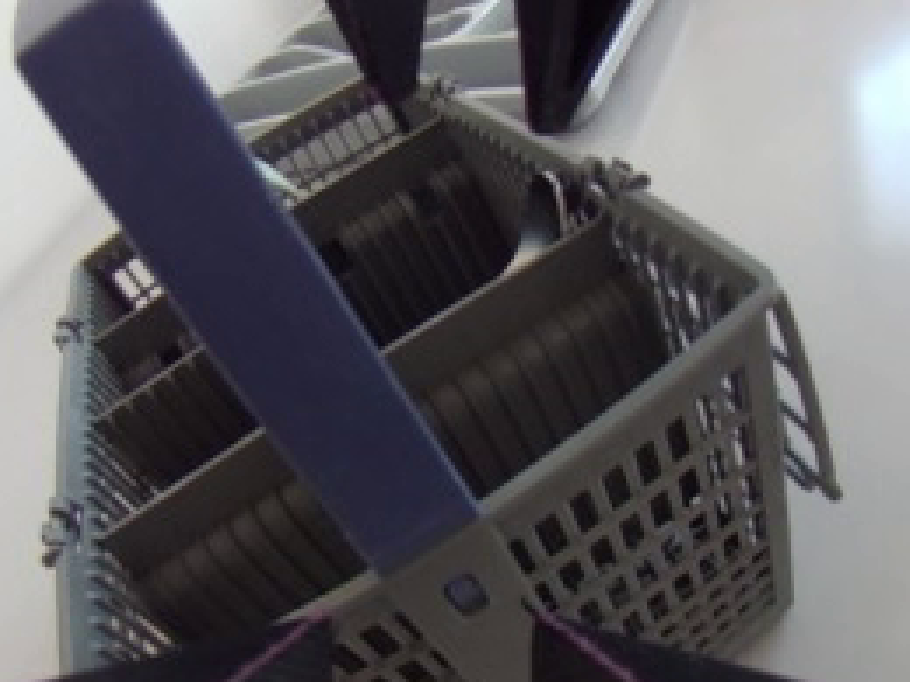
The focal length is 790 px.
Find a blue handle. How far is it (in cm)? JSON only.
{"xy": [124, 96], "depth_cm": 7.4}
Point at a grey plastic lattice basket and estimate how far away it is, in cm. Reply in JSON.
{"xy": [596, 365], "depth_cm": 18.1}
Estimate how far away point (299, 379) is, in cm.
9.6
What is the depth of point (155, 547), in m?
0.173
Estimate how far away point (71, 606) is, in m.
0.147
